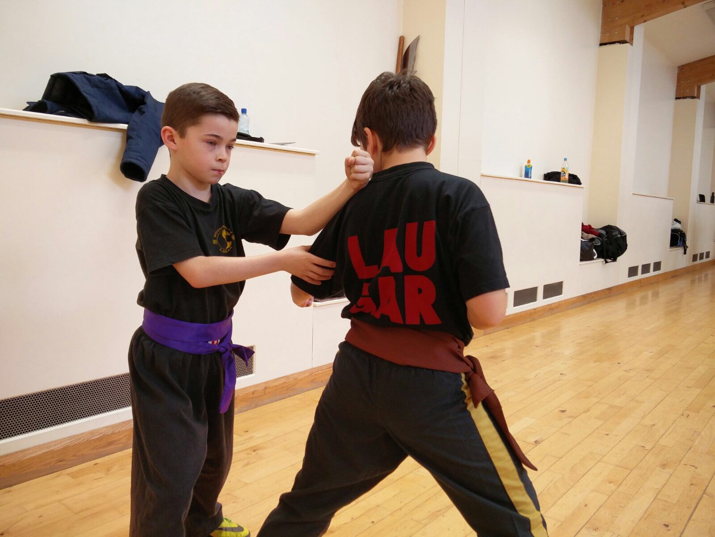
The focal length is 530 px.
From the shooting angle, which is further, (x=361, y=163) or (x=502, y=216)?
(x=502, y=216)

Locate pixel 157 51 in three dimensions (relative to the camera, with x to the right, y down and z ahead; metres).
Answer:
(-0.86, -0.93, 2.29)

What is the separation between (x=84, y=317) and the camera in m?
1.92

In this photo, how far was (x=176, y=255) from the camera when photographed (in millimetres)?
1070

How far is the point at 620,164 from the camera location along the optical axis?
6.02 metres

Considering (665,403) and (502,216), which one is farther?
(502,216)

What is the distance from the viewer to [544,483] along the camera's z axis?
1.88m

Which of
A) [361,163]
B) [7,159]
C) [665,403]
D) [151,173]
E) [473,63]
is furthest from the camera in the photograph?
[473,63]

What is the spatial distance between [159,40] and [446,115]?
1880 millimetres

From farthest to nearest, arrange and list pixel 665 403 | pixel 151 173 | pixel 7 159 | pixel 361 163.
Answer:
pixel 665 403 → pixel 151 173 → pixel 7 159 → pixel 361 163

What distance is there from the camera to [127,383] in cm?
210

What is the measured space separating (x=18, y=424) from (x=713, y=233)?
12.2m

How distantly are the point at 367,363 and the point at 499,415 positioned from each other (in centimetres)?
25

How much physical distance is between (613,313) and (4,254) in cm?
506

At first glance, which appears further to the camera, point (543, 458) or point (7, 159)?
point (543, 458)

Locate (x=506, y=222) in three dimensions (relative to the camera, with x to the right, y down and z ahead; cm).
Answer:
(120, -37, 429)

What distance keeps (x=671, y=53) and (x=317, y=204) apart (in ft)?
29.1

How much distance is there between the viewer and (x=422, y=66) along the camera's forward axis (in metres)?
3.51

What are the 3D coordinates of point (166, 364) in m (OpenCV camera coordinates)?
(-0.42, 0.21, 1.16)

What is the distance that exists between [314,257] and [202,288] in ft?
0.94

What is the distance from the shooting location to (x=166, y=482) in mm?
1130

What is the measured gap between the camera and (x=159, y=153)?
2.07 meters

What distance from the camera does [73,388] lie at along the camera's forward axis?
1.93 metres
